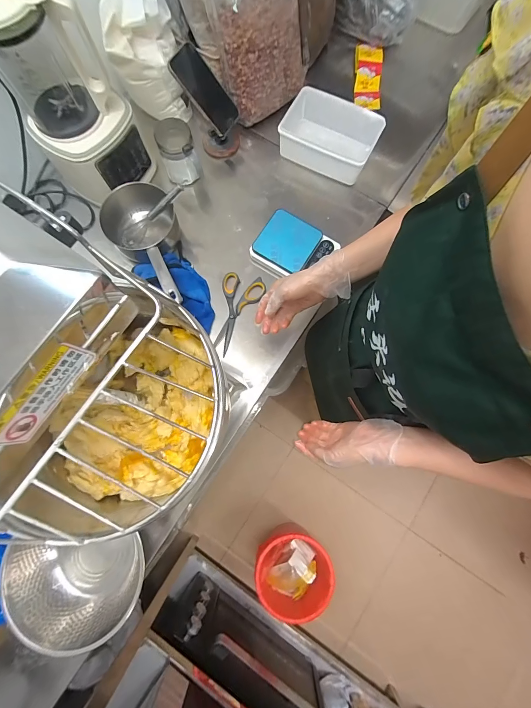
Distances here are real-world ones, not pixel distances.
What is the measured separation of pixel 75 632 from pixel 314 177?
3.411ft

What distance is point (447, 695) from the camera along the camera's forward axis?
1.29 metres

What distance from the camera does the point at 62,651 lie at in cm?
49.7

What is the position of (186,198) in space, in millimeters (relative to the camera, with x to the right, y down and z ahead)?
(-207, -406, 800)

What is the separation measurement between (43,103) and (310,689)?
1693 mm

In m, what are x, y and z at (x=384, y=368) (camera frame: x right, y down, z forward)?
(0.141, 0.017, 0.364)

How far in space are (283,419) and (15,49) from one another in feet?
4.30

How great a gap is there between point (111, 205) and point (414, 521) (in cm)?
159.4

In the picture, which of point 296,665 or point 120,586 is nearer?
point 120,586

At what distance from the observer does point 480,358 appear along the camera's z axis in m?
0.24

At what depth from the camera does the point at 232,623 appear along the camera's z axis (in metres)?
1.05

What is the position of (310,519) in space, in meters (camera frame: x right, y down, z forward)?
(0.201, 0.735, 1.354)

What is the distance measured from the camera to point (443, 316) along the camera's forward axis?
0.27 metres

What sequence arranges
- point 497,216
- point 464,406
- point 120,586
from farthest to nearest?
point 120,586, point 464,406, point 497,216

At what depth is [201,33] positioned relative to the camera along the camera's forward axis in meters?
0.69

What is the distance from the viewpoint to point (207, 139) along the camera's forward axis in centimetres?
77.0

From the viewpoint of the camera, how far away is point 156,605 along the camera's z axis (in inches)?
33.56

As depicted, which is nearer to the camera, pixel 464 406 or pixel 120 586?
pixel 464 406

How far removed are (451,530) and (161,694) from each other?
124.9 centimetres

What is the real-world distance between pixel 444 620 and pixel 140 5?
2.49 m

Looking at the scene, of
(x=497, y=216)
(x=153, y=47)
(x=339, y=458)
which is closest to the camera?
(x=497, y=216)

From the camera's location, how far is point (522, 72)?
204mm

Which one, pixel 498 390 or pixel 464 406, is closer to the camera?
pixel 498 390
